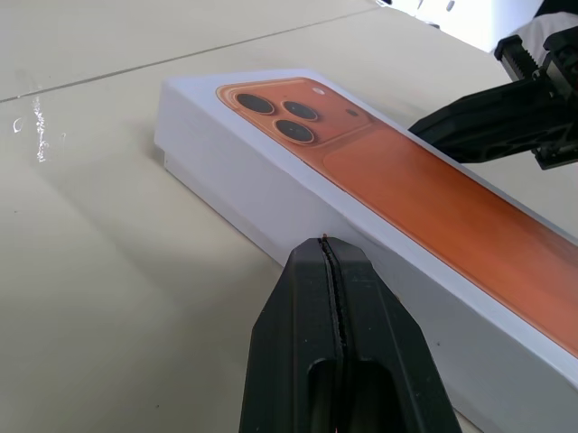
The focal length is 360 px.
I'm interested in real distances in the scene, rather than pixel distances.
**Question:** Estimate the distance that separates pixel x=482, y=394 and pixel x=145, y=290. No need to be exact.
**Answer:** around 102 mm

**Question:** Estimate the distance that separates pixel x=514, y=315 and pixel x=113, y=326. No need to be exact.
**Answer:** around 109 mm

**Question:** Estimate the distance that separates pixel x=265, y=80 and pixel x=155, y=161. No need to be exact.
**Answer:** around 60 mm

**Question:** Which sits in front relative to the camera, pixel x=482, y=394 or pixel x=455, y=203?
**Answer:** pixel x=482, y=394

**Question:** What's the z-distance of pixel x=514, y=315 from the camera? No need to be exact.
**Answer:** around 90 mm

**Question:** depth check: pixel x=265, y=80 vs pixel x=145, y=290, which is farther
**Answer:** pixel x=265, y=80

